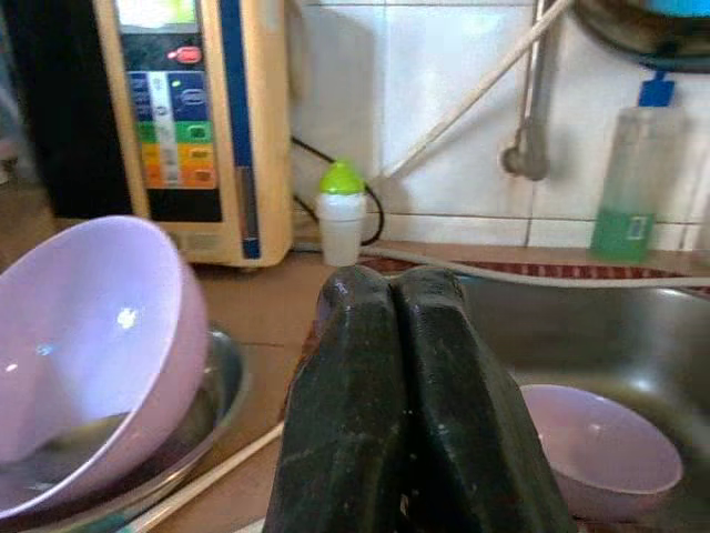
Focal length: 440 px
Operator: Judging by the image, how wide do you think the green cap near x=342, y=178 is? A rough figure will do.
Robot: About 41 millimetres
Operator: Tell which is farther away: the shallow silver dish near x=216, y=405 or the green cap near x=342, y=178.
Robot: The green cap
